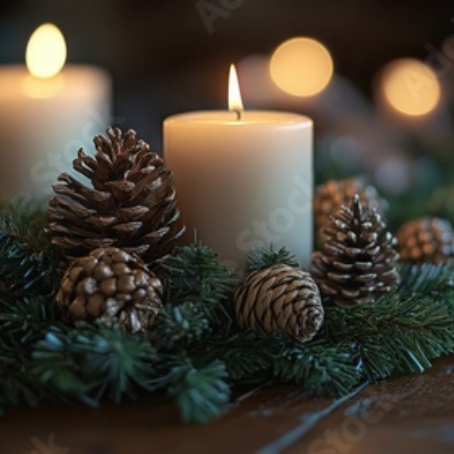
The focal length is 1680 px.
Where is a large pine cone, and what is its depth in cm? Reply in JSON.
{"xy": [117, 201], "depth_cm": 81.2}
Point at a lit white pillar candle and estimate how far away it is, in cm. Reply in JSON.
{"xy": [244, 177], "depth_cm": 83.3}
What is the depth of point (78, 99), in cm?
111.2
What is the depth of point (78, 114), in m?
1.109
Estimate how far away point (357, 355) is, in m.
0.809
